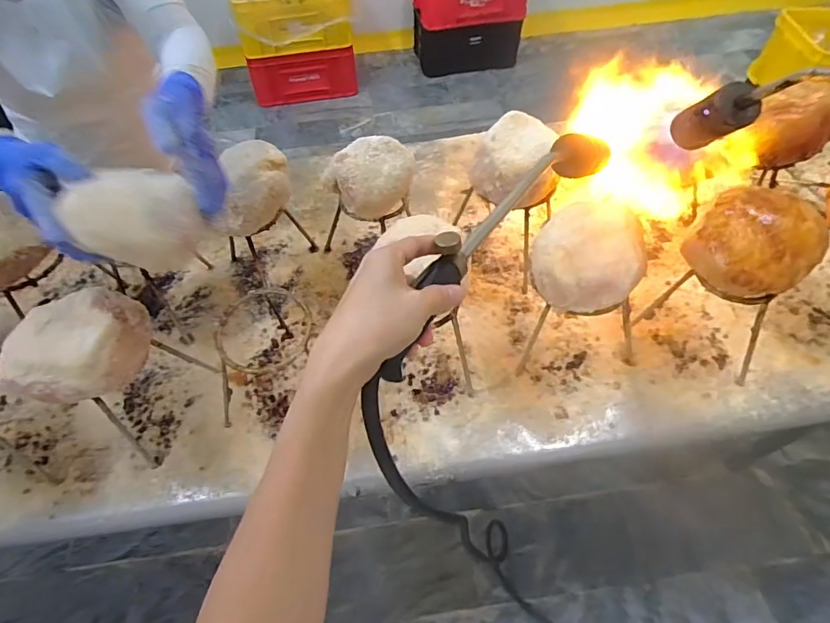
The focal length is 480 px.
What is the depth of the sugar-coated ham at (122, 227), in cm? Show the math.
Endpoints: (58, 220), (205, 221)
Actual size ≈ 14.3 cm
Size in pixels = √((205 - 58)² + (221 - 220)²) = 147 px
Depth = focal length × actual size / size in pixels = 480 × 14.3 / 147 = 46.7 cm
